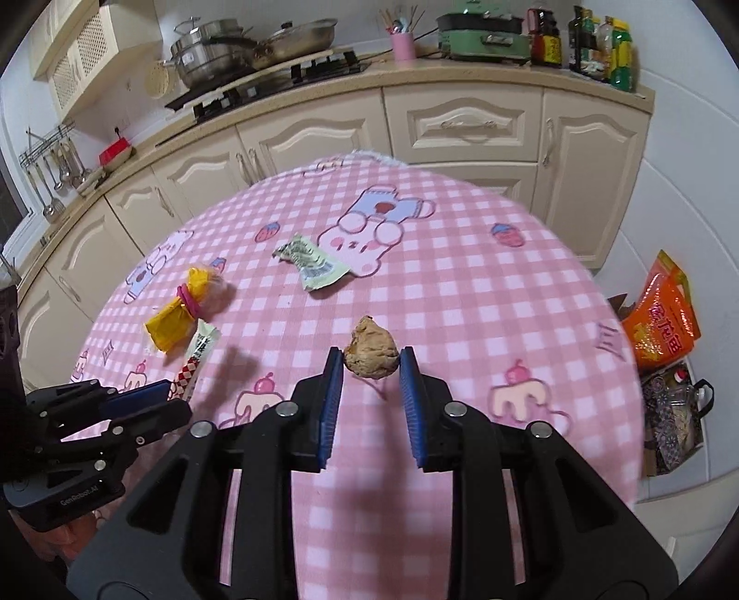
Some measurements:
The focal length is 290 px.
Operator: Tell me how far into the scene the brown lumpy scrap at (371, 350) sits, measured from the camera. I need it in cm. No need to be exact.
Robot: The camera is 12 cm from the brown lumpy scrap at (371, 350).
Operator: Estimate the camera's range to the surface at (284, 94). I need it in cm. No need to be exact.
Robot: About 57 cm.
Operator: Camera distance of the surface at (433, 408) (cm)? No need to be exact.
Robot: Looks like 8 cm.
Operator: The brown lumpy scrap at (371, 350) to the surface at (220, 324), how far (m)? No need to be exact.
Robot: The distance is about 0.15 m.
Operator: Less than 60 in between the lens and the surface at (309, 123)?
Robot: yes
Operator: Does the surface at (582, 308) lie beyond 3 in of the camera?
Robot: yes
